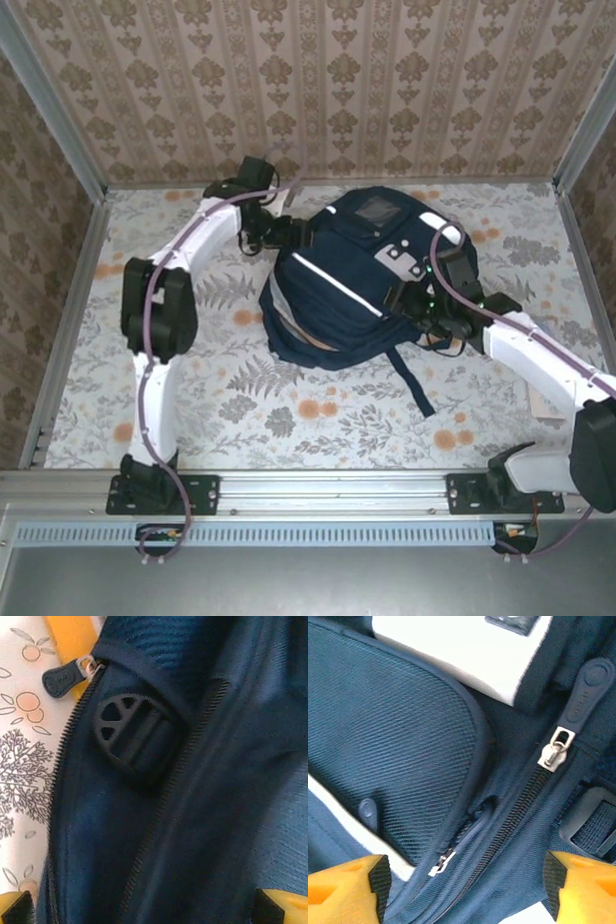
So is the bag near (215, 799) left of the fingers, or right of them? Answer: Right
how far in front of the tool tip is the bag near (215, 799), along the approach
(Unit: mm) No need to be exact. Don't use digits. Answer: Twenty-four millimetres
Distance from the jaw tips to the black buckle near (131, 730) along the approach axis? (Unit: mm) No need to be exact. Don't use digits. Answer: Fifty millimetres
For alignment with the black buckle near (131, 730), what lateral step should the arm take? (Unit: mm) No need to be exact. Don't use digits. Answer: Left four millimetres
What up/down adjustment of the end effector, in its own frame, centers it on the bag near (215, 799)? (Unit: mm) No need to be exact. Don't use digits. Answer: Up twenty-four millimetres
For the black buckle near (131, 730), give the up-or-down offset from the gripper's boresight in the wrist image. (Unit: mm) No need to be exact. Don't use digits. Answer: Up forty millimetres
